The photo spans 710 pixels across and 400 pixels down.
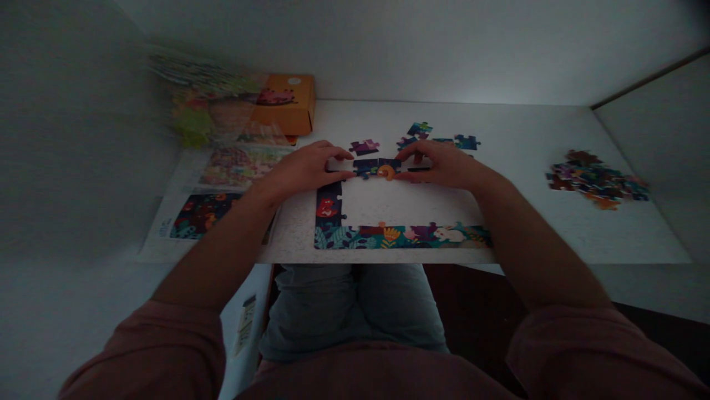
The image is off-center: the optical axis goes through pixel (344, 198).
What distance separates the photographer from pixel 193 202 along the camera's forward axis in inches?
11.46

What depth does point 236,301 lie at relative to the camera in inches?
21.50

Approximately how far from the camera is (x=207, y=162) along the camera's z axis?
0.322 m

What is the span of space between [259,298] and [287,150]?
0.793 metres

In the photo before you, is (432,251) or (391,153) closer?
(432,251)

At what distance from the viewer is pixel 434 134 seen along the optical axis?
0.359 meters

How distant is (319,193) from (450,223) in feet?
0.780

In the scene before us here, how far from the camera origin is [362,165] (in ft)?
1.061

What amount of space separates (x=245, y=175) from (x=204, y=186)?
79 mm

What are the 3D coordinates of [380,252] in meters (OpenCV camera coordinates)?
(0.058, 0.116, 0.275)

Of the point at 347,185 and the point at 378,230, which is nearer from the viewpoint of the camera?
the point at 378,230

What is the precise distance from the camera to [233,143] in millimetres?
301

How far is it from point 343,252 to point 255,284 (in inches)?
24.03

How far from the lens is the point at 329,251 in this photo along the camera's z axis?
27.3 cm

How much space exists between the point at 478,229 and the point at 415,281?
0.220m

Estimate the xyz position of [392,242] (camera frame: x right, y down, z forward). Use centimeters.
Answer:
(7.9, 9.6, 27.9)

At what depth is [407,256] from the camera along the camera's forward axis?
276 millimetres

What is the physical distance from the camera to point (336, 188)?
1.021ft

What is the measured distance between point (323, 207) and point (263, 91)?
293mm

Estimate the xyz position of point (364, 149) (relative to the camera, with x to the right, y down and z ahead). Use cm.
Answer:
(4.1, -12.7, 34.3)
